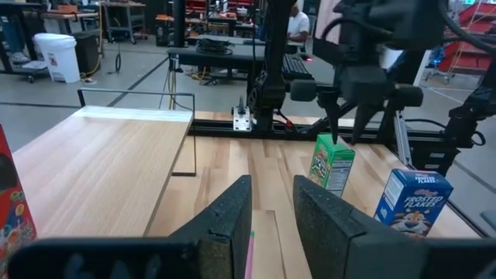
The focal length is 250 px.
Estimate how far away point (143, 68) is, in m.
4.317
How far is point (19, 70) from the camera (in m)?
3.295
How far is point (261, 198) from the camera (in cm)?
48.4
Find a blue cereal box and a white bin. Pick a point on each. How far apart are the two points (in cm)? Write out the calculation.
Blue cereal box: pixel (417, 190), depth: about 36.1 cm
White bin: pixel (56, 43), depth: about 316.3 cm
Gap in the image plane: about 302.0 cm
Depth gap = 316.3 - 36.1 = 280.2 cm
Straight-line distance = sqrt(gap in the image plane^2 + depth gap^2) = sqrt(302.0^2 + 280.2^2) = 412.0 cm
